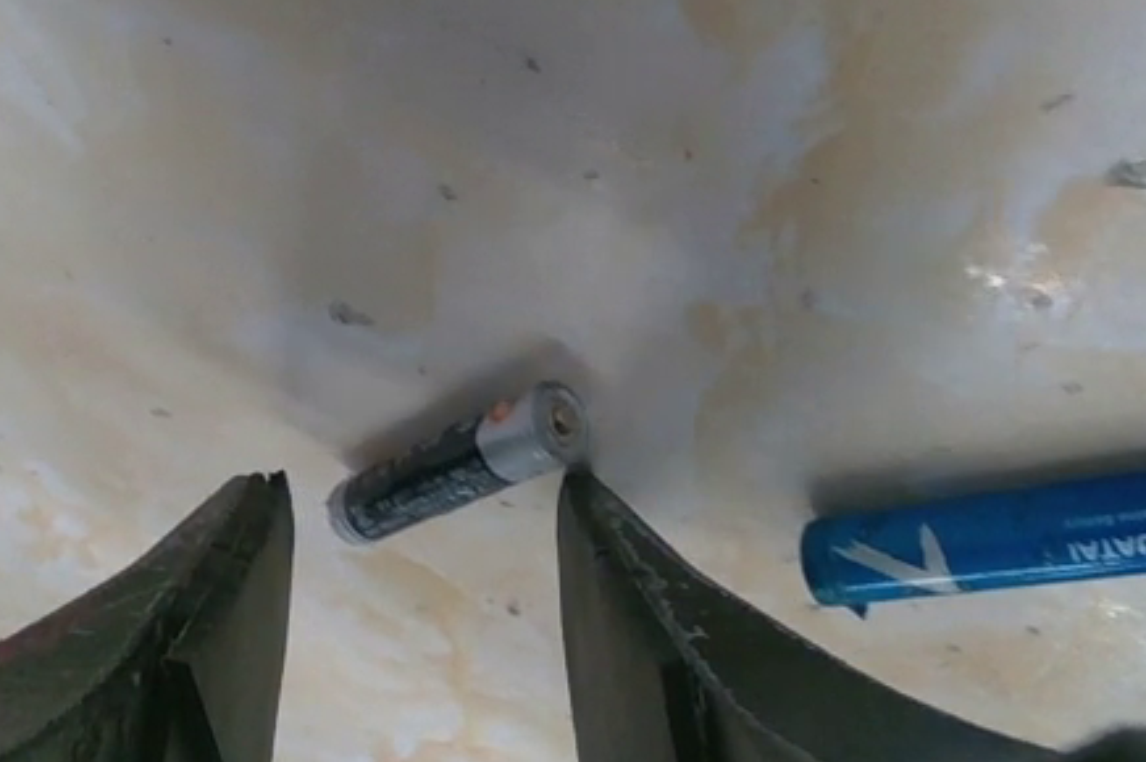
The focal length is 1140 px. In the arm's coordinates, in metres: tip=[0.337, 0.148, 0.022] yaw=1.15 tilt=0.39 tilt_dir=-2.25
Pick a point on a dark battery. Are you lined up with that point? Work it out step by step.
Dark battery: at (519, 442)
Going straight down, the gripper lands at: (417, 490)
Error right in the image ≈ 0.013 m
Error up in the image ≈ 0.017 m
Image right, in the arm's axes = (cos(yaw), sin(yaw)) = (cos(1.15), sin(1.15)) = (0.408, 0.913)
Image up, in the arm's axes = (-sin(yaw), cos(yaw)) = (-0.913, 0.408)
Move = error right · image right + error up · image up = 0.013 · (0.408, 0.913) + 0.017 · (-0.913, 0.408) = (-0.010, 0.019) m
New position = tip + move = (0.337, 0.148) + (-0.010, 0.019) = (0.327, 0.167) m
Length of the move = √((-0.010)² + 0.019²) = 0.021 m
Lined up (within 0.02 m)? 0.021 ≥ 0.02, so no
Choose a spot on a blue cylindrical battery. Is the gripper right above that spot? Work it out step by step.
Blue cylindrical battery: at (1115, 524)
Going straight down, the gripper lands at: (417, 490)
Error right in the image ≈ 0.074 m
Error up in the image ≈ 0.028 m (measured in the arm's xy plane; from this camera angle, the point appears below the landing spot)
Image right, in the arm's axes = (cos(yaw), sin(yaw)) = (cos(1.15), sin(1.15)) = (0.408, 0.913)
Image up, in the arm's axes = (-sin(yaw), cos(yaw)) = (-0.913, 0.408)
Move = error right · image right + error up · image up = 0.074 · (0.408, 0.913) + 0.028 · (-0.913, 0.408) = (0.005, 0.079) m
New position = tip + move = (0.337, 0.148) + (0.005, 0.079) = (0.342, 0.227) m
Length of the move = √(0.005² + 0.079²) = 0.079 m
Lined up (within 0.02 m)? 0.079 ≥ 0.02, so no
